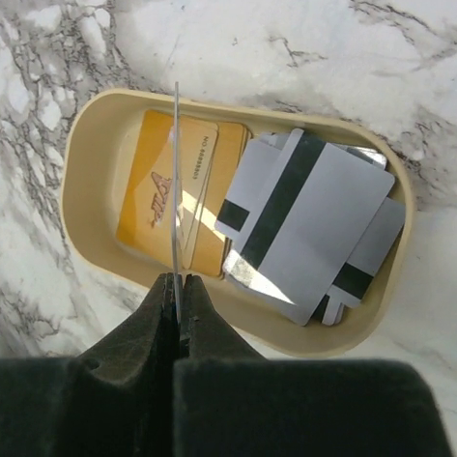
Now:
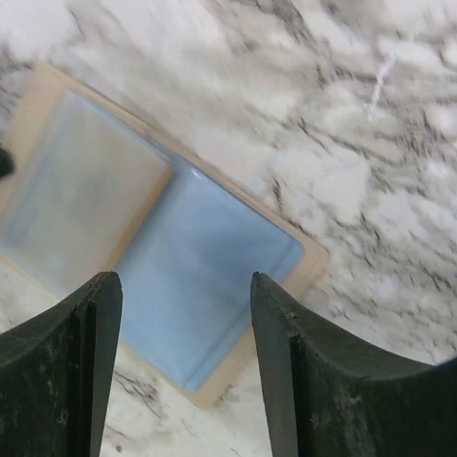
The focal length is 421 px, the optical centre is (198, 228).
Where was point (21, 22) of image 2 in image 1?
[45, 295]
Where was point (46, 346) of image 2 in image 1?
on the gripper
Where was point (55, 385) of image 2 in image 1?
on the gripper
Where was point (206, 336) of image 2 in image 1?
out of view
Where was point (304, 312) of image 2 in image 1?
on the gripper
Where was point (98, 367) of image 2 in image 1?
on the gripper
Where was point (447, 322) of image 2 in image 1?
out of view
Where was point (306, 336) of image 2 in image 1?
on the gripper
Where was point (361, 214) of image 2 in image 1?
out of view
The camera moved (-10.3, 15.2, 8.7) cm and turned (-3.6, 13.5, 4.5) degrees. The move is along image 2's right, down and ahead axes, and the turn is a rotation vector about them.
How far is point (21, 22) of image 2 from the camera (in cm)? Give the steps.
Same point in image 1: (45, 295)
Lens distortion: small
With the camera's turn undone = (45, 295) rotated by (3.6, -13.5, -4.5) degrees = (-72, 292)
Parallax in y = 292 - 22 = 270 px
Pixels from centre = 292 - 228 = 64 px
Depth = (focal length * move down - pixels from centre * move ahead) / parallax = (421 * 15.2 - 64 * 8.7) / 270 = (6399.2 - 556.8) / 270 = 5842.4 / 270 = 21.6 cm
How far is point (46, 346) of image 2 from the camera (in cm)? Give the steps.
Same point in image 1: it moves with the camera, so can't triangulate
Depth by eye: about 8.3 cm
